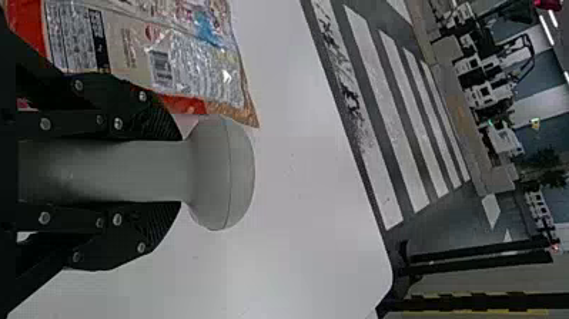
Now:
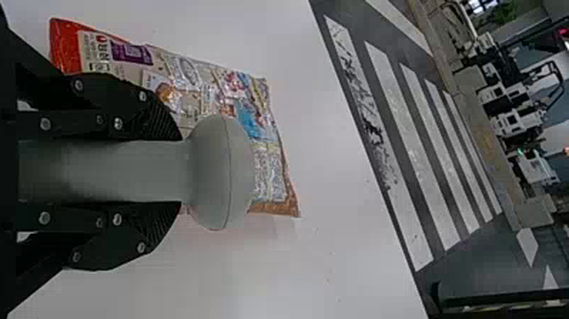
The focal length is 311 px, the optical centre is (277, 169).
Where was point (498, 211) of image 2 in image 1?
[466, 178]
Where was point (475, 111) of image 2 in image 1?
[450, 81]
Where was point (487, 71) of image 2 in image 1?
[464, 43]
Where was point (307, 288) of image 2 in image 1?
[266, 196]
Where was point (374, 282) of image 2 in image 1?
[332, 203]
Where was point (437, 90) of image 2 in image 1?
[414, 60]
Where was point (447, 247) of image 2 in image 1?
[416, 209]
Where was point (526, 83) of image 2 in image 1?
[500, 55]
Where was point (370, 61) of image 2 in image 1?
[348, 26]
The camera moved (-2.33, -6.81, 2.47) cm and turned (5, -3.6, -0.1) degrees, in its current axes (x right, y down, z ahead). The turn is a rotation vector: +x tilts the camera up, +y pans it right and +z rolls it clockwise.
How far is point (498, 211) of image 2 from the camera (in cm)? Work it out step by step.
Match in image 1: (466, 178)
Lens distortion: small
With the camera's turn undone = (466, 178) rotated by (-5, 3.6, 0.1) degrees = (495, 207)
Parallax in y = 207 - 211 = -4 px, too small to triangulate
Depth ≈ 494.4 cm
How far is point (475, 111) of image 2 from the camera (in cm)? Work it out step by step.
Match in image 1: (450, 81)
Lens distortion: small
With the camera's turn undone = (450, 81) rotated by (-5, 3.6, 0.1) degrees = (473, 107)
Parallax in y = 107 - 111 = -4 px, too small to triangulate
Depth ≈ 635.5 cm
